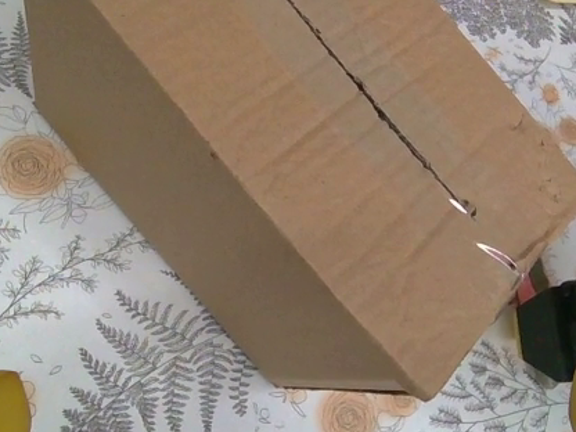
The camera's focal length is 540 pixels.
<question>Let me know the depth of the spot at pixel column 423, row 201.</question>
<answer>around 210 millimetres</answer>
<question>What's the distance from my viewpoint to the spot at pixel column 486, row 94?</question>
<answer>around 239 millimetres</answer>
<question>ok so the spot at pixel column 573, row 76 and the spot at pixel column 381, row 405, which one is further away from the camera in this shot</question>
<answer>the spot at pixel column 573, row 76</answer>
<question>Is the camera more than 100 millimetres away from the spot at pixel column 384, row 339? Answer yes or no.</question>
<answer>yes</answer>
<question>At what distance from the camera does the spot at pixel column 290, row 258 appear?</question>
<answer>around 195 millimetres</answer>
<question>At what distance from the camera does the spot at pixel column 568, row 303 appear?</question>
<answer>around 344 millimetres</answer>
